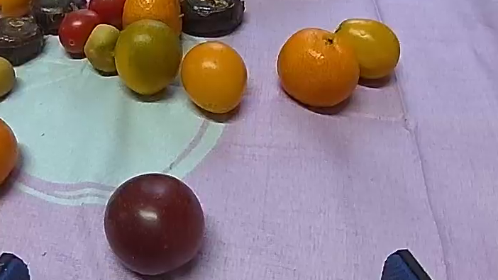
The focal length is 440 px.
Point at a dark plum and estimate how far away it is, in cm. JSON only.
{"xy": [153, 225], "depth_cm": 15.3}
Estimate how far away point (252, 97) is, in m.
0.24
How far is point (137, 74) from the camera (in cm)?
23.3
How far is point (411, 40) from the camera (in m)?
0.28
